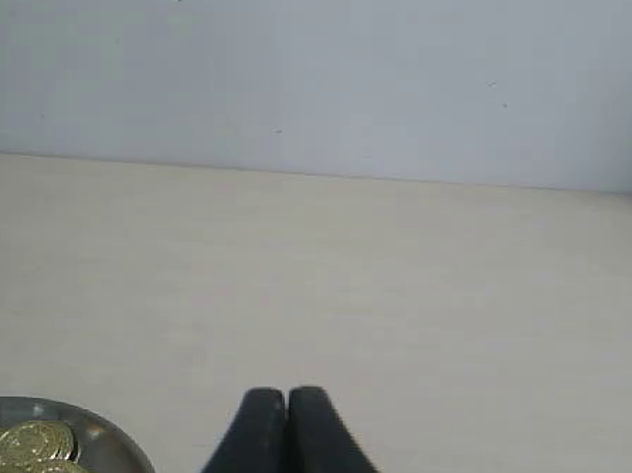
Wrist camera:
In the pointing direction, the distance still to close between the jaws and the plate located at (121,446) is 222mm.
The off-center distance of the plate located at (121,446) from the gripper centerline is 86mm to the left.
